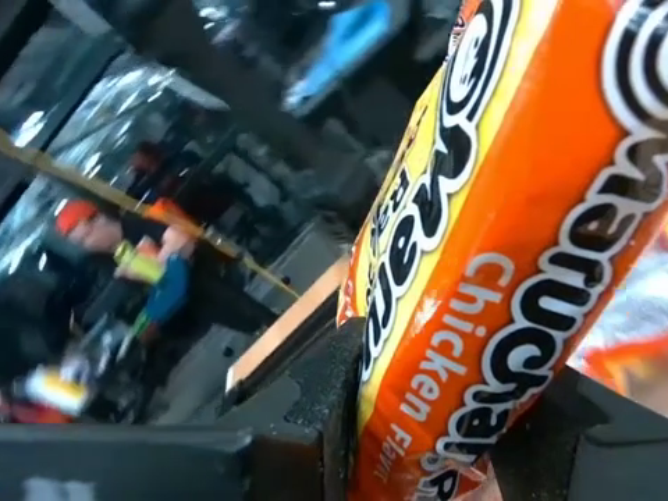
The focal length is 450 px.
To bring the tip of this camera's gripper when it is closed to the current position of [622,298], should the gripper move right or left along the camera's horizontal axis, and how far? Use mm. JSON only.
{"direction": "right", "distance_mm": 163}

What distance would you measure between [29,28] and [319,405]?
345.3 centimetres

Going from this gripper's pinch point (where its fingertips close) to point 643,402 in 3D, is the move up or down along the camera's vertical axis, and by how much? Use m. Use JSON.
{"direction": "down", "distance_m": 0.079}

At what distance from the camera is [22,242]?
2.906 m

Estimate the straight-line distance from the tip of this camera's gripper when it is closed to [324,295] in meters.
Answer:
0.600

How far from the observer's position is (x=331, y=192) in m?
0.498

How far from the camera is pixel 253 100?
469 millimetres

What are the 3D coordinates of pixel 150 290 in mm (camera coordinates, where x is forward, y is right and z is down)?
(2020, -784, 173)

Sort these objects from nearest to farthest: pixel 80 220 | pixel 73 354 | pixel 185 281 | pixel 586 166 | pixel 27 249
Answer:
pixel 586 166
pixel 185 281
pixel 73 354
pixel 80 220
pixel 27 249

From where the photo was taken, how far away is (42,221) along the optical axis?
291.6cm

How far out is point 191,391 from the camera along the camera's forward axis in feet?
10.923

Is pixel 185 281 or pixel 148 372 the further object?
pixel 148 372

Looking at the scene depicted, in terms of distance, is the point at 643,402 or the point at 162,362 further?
the point at 162,362

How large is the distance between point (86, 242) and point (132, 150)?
0.992 meters

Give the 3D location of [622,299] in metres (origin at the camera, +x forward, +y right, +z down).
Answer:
(0.268, 0.183, 0.031)

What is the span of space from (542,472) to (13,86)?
3.596m

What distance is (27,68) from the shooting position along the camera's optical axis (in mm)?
2903

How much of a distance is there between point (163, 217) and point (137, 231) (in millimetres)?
160

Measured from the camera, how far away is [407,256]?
0.219 feet

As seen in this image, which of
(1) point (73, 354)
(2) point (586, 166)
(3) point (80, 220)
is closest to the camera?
(2) point (586, 166)

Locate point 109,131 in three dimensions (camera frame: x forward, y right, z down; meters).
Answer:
(3.147, -1.491, -0.794)

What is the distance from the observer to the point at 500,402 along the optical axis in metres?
0.061

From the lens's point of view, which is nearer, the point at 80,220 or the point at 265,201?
the point at 80,220

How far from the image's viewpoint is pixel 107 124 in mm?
3134

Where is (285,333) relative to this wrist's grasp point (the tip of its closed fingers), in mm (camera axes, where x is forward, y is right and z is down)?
(621, -95, 112)

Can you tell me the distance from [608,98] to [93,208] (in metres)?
2.858

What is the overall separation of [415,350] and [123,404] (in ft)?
13.155
